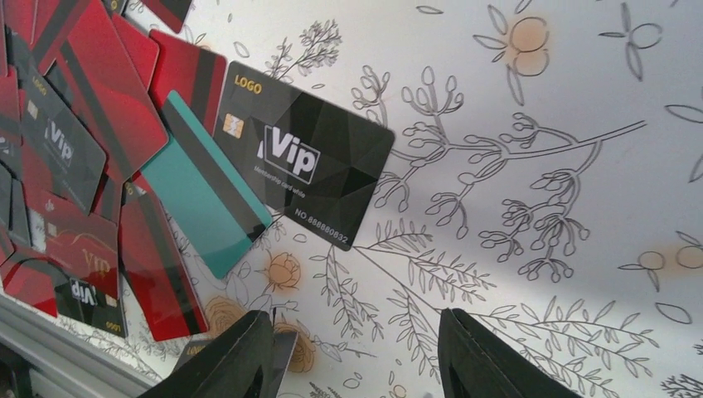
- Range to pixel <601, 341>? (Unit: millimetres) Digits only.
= 114
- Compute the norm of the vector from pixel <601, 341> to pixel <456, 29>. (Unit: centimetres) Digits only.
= 11.2
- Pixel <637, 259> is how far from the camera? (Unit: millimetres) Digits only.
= 106
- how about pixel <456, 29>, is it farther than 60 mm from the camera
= Yep
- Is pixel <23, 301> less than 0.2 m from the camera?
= Nope
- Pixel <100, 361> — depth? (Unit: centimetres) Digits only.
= 26.0
